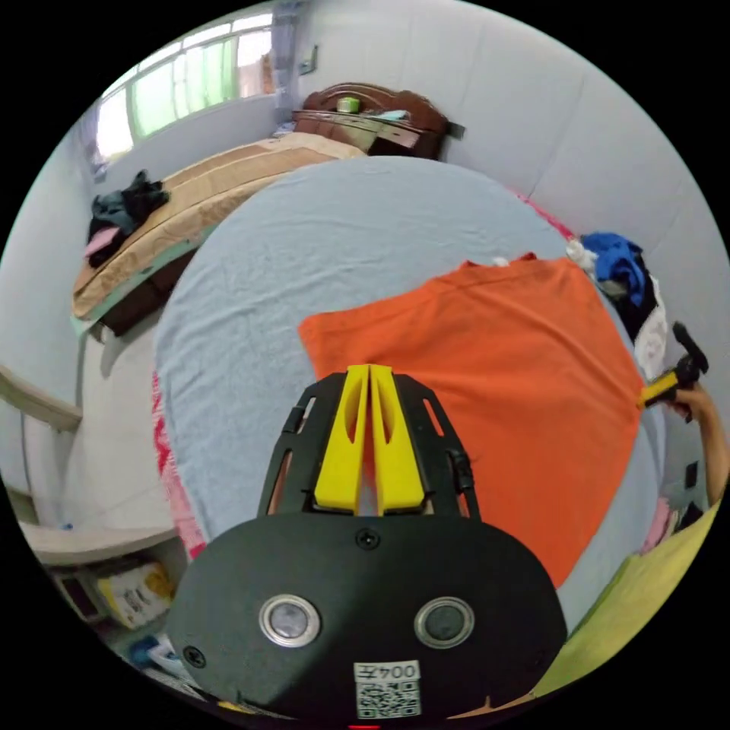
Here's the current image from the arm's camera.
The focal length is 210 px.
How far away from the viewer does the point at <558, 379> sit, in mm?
264 millimetres
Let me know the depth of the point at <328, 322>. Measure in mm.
257 millimetres
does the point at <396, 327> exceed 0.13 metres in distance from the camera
yes
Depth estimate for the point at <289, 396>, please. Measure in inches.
8.8 inches
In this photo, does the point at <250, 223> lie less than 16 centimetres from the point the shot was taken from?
no
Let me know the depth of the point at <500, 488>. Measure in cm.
19.8 centimetres
